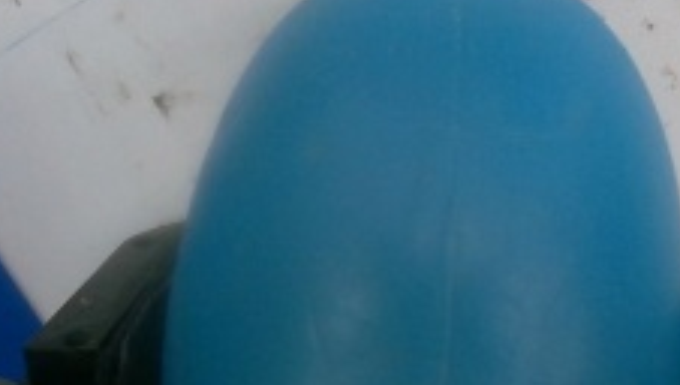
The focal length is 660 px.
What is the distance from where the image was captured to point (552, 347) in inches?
2.58

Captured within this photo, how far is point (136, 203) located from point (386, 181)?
17.5 cm

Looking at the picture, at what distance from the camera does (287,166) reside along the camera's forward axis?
76 millimetres

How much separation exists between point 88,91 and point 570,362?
0.647 ft

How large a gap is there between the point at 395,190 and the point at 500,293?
1.6cm

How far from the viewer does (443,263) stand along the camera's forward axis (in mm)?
68

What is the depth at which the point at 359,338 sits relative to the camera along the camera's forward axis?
6.6 centimetres

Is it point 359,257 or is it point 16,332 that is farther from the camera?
point 16,332

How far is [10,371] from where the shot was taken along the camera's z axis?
0.717 ft

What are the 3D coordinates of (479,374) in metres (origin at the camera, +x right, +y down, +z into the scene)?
(0.014, 0.018, 0.063)

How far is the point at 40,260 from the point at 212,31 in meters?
0.105

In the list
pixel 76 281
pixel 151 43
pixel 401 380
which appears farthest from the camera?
pixel 76 281

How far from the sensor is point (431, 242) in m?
0.069

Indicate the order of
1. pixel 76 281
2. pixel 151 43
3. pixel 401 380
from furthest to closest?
1. pixel 76 281
2. pixel 151 43
3. pixel 401 380

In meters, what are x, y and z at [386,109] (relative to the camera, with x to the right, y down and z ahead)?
(0.005, -0.010, 0.077)

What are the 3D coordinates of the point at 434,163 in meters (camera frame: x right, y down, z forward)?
(0.011, -0.003, 0.073)

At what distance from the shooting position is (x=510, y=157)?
0.073m

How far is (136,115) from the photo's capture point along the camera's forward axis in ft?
0.731

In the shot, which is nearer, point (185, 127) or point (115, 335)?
point (115, 335)

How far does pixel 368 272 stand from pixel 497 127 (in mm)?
23

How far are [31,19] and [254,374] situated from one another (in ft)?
0.630

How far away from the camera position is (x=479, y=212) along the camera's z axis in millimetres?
70
